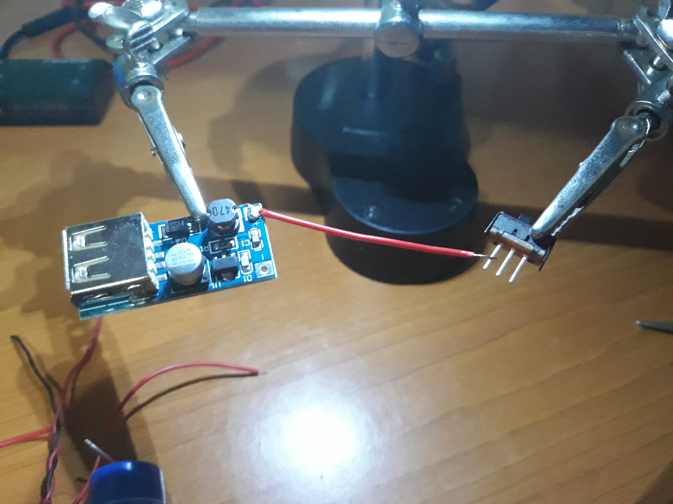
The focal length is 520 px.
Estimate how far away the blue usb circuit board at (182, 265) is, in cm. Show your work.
Edges: (64, 275), (268, 234)
True span ≈ 3.7 cm
Span in pixels = sqrt((268 - 64)^2 + (275 - 234)^2) = 208 px
Depth = focal length * true span / span in pixels = 520 * 3.7 / 208 = 9.2 cm
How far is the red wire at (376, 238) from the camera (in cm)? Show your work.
Edges: (261, 210), (491, 258)
True span ≈ 4.5 cm
Span in pixels = sqrt((491 - 261)^2 + (258 - 210)^2) = 235 px
Depth = focal length * true span / span in pixels = 520 * 4.5 / 235 = 10.0 cm
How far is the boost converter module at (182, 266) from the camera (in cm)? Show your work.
Edges: (64, 276), (269, 235)
True span ≈ 3.7 cm
Span in pixels = sqrt((269 - 64)^2 + (276 - 235)^2) = 209 px
Depth = focal length * true span / span in pixels = 520 * 3.7 / 209 = 9.2 cm
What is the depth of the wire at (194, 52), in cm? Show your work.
Edges: (167, 68), (219, 36)
True span ≈ 3.2 cm
Span in pixels = sqrt((219 - 167)^2 + (68 - 36)^2) = 61 px
Depth = focal length * true span / span in pixels = 520 * 3.2 / 61 = 27.3 cm
